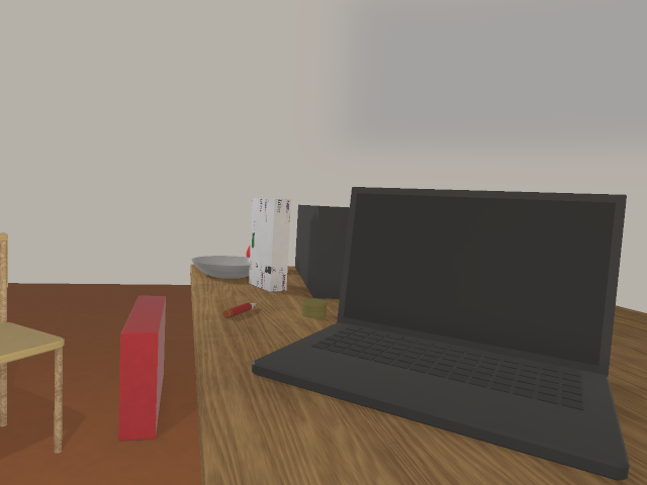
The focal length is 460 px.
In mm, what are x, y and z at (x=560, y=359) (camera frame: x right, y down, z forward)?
(258, 128, 519)

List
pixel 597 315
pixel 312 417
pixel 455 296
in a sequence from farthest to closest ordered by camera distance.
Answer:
pixel 455 296 → pixel 597 315 → pixel 312 417

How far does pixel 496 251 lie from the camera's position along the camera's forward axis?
0.555 metres

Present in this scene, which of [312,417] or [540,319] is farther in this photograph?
[540,319]

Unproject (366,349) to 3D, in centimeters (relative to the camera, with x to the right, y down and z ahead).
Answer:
(4.8, 12.2, 52.7)

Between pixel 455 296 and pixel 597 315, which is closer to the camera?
pixel 597 315

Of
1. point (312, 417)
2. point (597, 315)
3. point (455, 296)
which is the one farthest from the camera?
point (455, 296)

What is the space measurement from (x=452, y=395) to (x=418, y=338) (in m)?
0.172

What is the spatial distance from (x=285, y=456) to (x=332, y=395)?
0.351 ft

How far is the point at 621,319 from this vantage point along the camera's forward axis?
33.12 inches

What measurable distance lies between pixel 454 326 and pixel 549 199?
18.2cm

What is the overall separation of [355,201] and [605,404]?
36.0 cm

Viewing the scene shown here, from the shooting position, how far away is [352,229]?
63.9 cm

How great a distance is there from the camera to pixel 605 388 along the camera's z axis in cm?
46.0

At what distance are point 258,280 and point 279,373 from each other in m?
0.488

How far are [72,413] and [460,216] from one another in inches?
85.99

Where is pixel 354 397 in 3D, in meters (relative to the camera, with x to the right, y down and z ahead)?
(0.026, 0.137, 0.405)

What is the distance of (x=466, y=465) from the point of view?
1.061 ft

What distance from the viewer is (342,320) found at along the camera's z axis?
0.637 m

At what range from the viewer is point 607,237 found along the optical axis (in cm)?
50.8

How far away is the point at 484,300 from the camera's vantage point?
55.7cm

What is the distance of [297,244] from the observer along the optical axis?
119.3 cm
